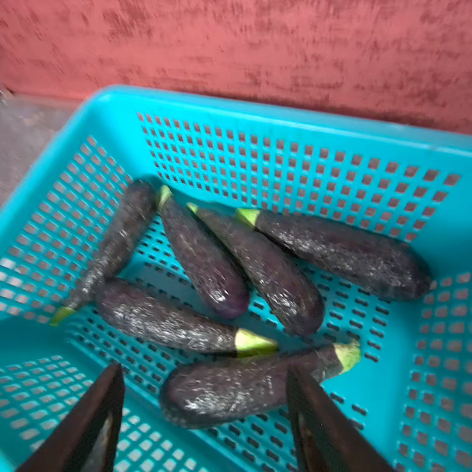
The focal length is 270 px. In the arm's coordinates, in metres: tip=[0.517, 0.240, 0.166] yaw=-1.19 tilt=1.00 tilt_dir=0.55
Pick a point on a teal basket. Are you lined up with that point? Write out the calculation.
Teal basket: at (461, 394)
Where the gripper would land, going straight down: (244, 386)
Error right in the image ≈ 0.121 m
Error up in the image ≈ -0.003 m
Image right, in the arm's axes = (cos(yaw), sin(yaw)) = (cos(-1.19), sin(-1.19)) = (0.372, -0.928)
Image up, in the arm's axes = (-sin(yaw), cos(yaw)) = (0.928, 0.372)
Move = error right * image right + error up * image up = 0.121 * (0.372, -0.928) + (-0.003) * (0.928, 0.372) = (0.042, -0.113) m
New position = tip + move = (0.517, 0.240) + (0.042, -0.113) = (0.559, 0.127) m
Distance to move = sqrt(0.042^2 + (-0.113)^2) = 0.121 m
Lined up (within 0.02 m)? 0.121 >= 0.02, so no
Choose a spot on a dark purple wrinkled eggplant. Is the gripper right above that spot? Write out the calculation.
Dark purple wrinkled eggplant: at (367, 258)
Where the gripper would land, going straight down: (244, 386)
Error right in the image ≈ 0.095 m
Error up in the image ≈ 0.077 m
Image right, in the arm's axes = (cos(yaw), sin(yaw)) = (cos(-1.19), sin(-1.19)) = (0.372, -0.928)
Image up, in the arm's axes = (-sin(yaw), cos(yaw)) = (0.928, 0.372)
Move = error right * image right + error up * image up = 0.095 * (0.372, -0.928) + 0.077 * (0.928, 0.372) = (0.107, -0.060) m
New position = tip + move = (0.517, 0.240) + (0.107, -0.060) = (0.624, 0.180) m
Distance to move = sqrt(0.107^2 + (-0.060)^2) = 0.123 m
Lined up (within 0.02 m)? 0.123 >= 0.02, so no
